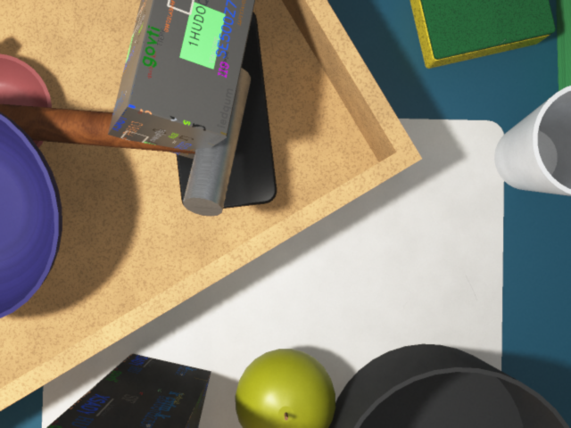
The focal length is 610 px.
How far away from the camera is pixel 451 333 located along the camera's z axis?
500 millimetres

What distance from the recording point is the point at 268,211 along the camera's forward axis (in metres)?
0.50

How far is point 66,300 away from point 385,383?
0.858ft

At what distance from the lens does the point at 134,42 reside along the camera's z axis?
0.41 metres

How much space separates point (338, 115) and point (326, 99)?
0.02 meters

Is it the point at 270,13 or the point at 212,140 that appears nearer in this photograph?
the point at 212,140

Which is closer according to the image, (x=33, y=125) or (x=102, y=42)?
(x=33, y=125)

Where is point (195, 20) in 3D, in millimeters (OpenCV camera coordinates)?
(-56, -120, 378)

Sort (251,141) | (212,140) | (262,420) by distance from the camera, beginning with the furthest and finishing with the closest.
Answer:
(251,141) → (262,420) → (212,140)

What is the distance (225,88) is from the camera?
38.1 cm

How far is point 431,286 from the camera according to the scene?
0.50 meters

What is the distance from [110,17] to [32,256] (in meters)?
0.20

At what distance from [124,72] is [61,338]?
0.22 meters

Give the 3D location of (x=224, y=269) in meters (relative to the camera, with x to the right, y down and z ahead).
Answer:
(-0.043, 0.039, 0.424)

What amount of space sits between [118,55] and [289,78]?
0.463ft

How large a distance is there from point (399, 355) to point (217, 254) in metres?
0.17

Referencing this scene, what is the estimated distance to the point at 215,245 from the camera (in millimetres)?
496

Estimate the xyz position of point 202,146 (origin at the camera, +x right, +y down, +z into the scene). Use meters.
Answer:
(-0.056, -0.045, 0.410)

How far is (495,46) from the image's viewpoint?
0.48 metres

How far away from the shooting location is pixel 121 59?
1.635ft

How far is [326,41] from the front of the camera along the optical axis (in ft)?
1.43

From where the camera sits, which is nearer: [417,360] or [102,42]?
[417,360]

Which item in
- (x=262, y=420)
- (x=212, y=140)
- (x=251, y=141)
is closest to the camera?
(x=212, y=140)
